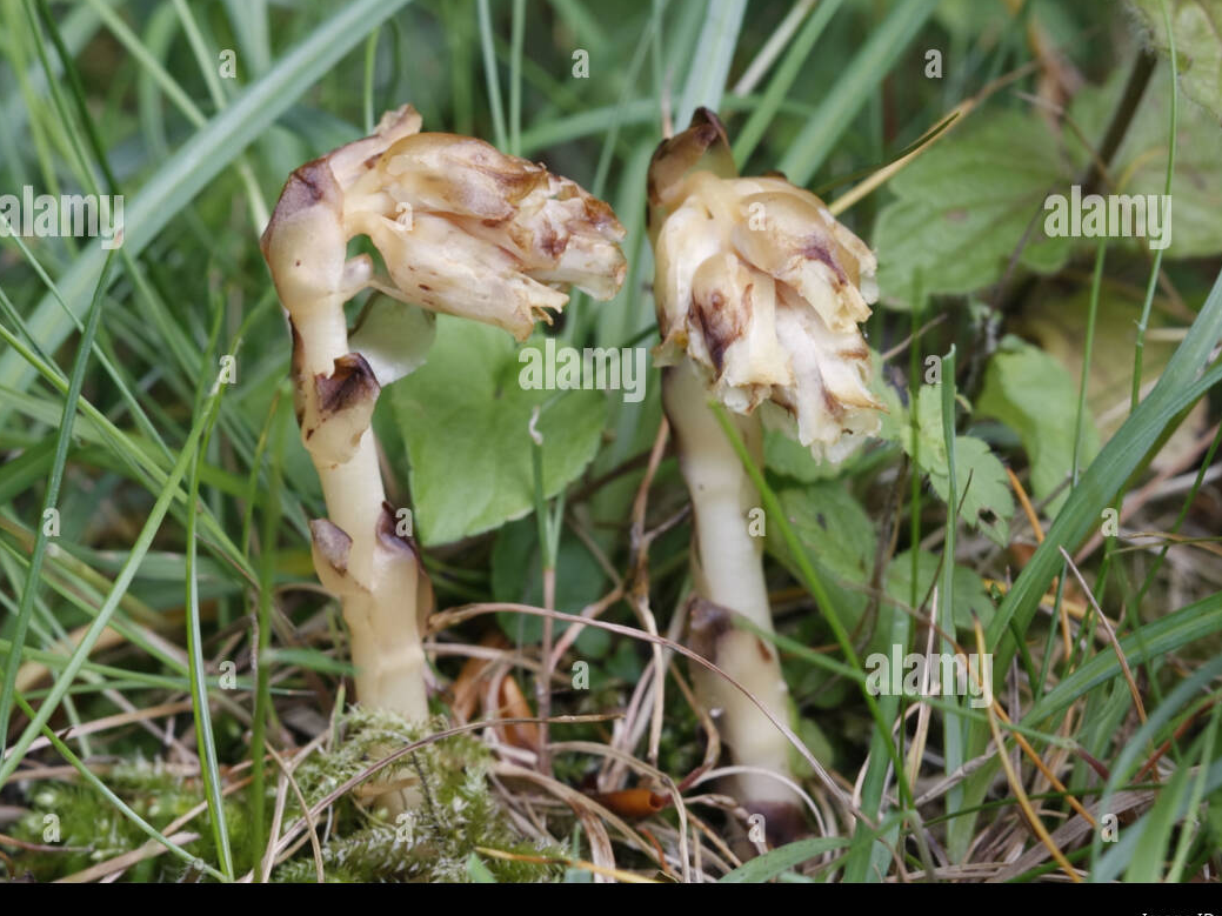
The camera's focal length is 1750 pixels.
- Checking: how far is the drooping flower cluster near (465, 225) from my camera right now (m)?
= 0.230
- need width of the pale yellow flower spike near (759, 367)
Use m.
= 0.029
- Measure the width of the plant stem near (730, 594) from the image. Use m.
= 0.010
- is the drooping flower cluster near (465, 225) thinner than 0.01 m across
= No
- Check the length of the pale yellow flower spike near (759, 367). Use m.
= 0.099
